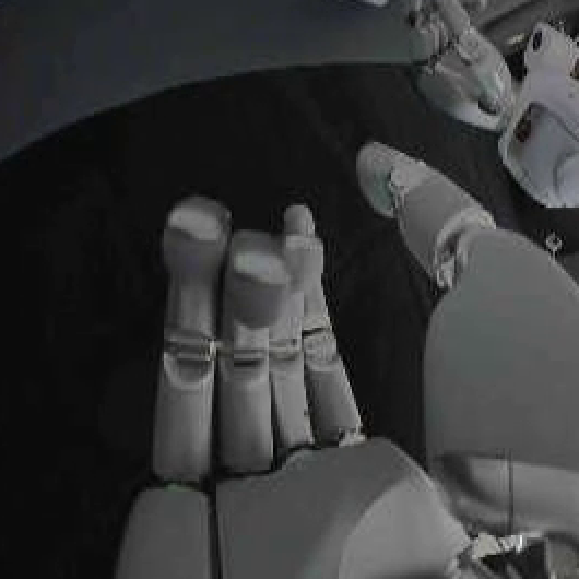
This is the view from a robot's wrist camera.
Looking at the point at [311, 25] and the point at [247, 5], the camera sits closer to the point at [247, 5].
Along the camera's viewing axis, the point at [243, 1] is 0.199 metres out.
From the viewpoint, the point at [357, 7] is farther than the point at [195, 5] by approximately 0.102 metres.
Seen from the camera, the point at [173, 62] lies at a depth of 0.233 metres.
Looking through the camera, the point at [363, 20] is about 0.321 metres away.
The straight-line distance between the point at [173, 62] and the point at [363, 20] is 0.251 metres.
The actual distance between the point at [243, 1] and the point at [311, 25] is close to 0.120 metres.
